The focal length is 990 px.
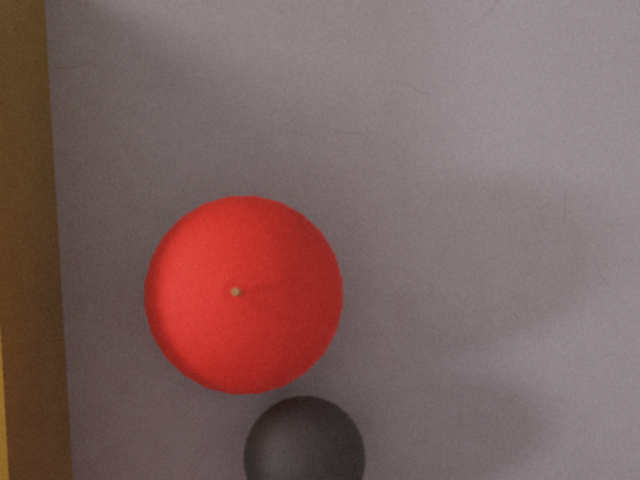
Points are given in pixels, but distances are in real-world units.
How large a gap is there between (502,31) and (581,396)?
0.464ft

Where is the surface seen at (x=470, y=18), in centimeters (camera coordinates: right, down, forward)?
(5.8, -8.5, 37.9)

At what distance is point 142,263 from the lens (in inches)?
14.61

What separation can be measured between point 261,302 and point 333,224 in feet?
0.239

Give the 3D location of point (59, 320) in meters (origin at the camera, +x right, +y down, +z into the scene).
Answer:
(-0.096, 0.030, 0.363)

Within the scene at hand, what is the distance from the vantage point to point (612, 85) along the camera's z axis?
378mm

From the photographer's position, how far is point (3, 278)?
301 millimetres

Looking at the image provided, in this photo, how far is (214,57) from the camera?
1.238 ft

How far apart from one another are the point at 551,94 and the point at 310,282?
130 millimetres

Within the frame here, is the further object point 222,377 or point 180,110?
point 180,110

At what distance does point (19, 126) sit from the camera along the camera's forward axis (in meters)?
0.331

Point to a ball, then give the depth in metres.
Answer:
(304, 443), 0.325 metres

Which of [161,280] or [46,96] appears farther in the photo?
[46,96]

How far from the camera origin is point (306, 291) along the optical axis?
0.314m

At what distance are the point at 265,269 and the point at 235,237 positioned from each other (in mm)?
14

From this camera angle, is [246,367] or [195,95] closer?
[246,367]

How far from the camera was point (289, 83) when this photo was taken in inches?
14.83

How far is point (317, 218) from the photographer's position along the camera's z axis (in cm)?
37.3
